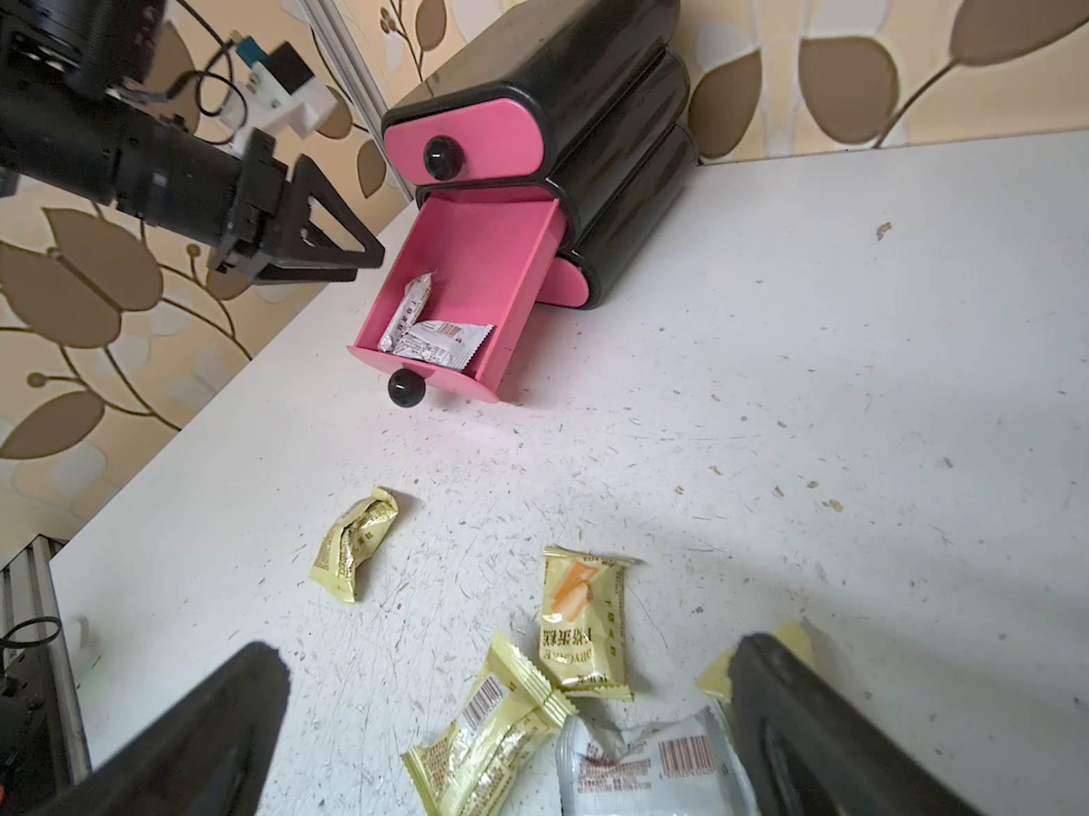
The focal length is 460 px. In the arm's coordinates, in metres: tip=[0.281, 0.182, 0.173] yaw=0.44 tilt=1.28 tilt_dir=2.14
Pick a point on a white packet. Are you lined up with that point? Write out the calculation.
White packet: at (669, 774)
Where the gripper would land if it went straight down: (641, 791)
Gap right in the picture ≈ 0.012 m
Gap up in the picture ≈ 0.004 m
Picture right, in the arm's axes = (cos(yaw), sin(yaw)) = (cos(0.44), sin(0.44)) = (0.905, 0.426)
Picture up, in the arm's axes = (-sin(yaw), cos(yaw)) = (-0.426, 0.905)
Move = gap right × picture right + gap up × picture up = 0.012 × (0.905, 0.426) + 0.004 × (-0.426, 0.905) = (0.009, 0.009) m
Goal = tip + move = (0.281, 0.182) + (0.009, 0.009) = (0.290, 0.191) m
Length of the move = √(0.009² + 0.009²) = 0.013 m
Lined up (within 0.02 m)? 0.013 < 0.02, so yes
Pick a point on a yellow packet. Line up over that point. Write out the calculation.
Yellow packet: at (356, 533)
Where the gripper would land if it went straight down: (641, 791)
Gap right in the picture ≈ -0.173 m
Gap up in the picture ≈ 0.148 m
Picture right, in the arm's axes = (cos(yaw), sin(yaw)) = (cos(0.44), sin(0.44)) = (0.905, 0.426)
Picture up, in the arm's axes = (-sin(yaw), cos(yaw)) = (-0.426, 0.905)
Move = gap right × picture right + gap up × picture up = -0.173 × (0.905, 0.426) + 0.148 × (-0.426, 0.905) = (-0.220, 0.060) m
Goal = tip + move = (0.281, 0.182) + (-0.220, 0.060) = (0.061, 0.242) m
Length of the move = √((-0.220)² + 0.060²) = 0.228 m
Already lined up (within 0.02 m)? 0.228 ≥ 0.02, so no
